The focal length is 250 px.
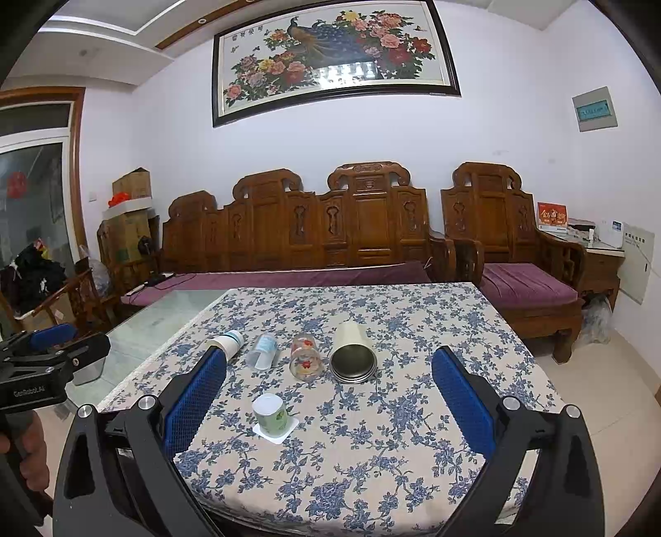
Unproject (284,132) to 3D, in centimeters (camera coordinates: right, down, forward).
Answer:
(-31.2, -101.4, 153.8)

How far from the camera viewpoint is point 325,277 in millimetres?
1417

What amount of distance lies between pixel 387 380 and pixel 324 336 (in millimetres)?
227

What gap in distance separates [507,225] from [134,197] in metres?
2.950

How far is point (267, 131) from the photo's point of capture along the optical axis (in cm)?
155.5

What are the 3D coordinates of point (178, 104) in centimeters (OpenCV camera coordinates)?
(-134.5, -155.4, 156.8)

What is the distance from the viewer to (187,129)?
1.637 meters

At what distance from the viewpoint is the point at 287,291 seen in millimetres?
976

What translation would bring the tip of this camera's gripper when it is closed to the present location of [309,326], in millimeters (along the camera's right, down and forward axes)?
(-56, 98, 575)

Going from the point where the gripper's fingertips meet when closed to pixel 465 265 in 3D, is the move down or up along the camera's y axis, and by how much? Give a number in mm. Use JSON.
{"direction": "up", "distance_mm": 96}

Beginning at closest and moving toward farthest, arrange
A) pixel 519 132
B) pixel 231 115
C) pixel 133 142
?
pixel 519 132 < pixel 231 115 < pixel 133 142

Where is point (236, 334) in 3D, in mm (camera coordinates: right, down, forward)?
(-231, 140, 599)

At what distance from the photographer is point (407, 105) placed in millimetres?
1329

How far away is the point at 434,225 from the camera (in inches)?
60.17

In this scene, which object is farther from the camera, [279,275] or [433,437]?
[279,275]

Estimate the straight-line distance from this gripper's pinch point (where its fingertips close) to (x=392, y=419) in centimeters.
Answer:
32.6

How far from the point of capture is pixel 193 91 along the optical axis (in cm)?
150.9

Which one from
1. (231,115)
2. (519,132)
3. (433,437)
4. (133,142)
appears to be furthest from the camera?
(133,142)

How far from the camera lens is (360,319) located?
0.717 metres

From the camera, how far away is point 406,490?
237 mm

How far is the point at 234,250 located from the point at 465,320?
5.190ft

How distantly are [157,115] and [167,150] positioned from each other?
1.482 feet

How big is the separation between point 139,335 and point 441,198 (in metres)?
1.739

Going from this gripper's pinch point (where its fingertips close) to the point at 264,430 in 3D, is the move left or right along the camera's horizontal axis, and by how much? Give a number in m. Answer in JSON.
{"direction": "left", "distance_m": 0.107}

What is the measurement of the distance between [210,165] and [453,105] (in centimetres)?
183.3

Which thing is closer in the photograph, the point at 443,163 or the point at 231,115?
the point at 443,163

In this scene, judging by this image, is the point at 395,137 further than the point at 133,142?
No
